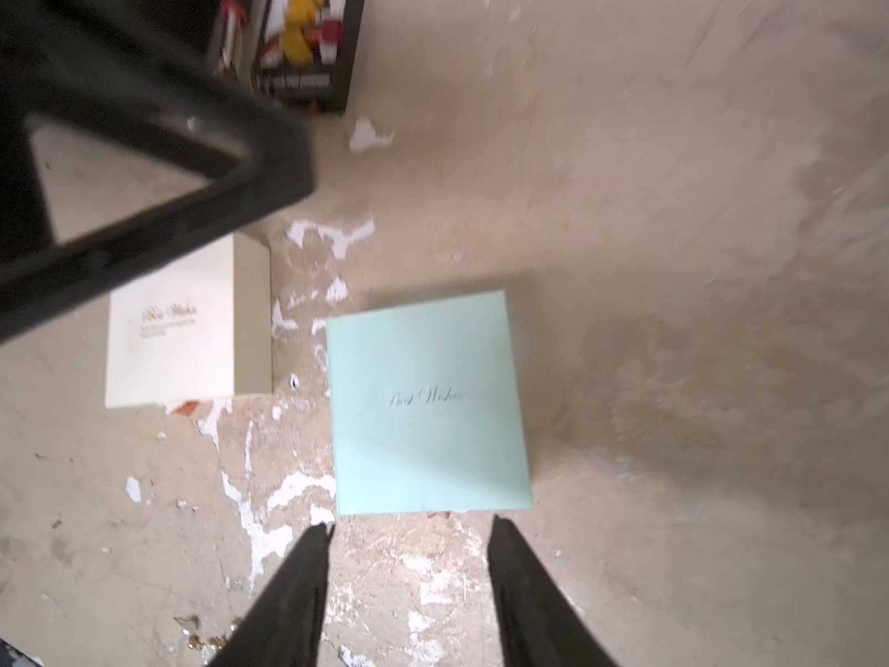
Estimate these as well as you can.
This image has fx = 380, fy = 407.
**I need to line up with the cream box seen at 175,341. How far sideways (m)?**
left by 0.136m

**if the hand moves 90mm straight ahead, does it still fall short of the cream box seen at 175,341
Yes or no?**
yes

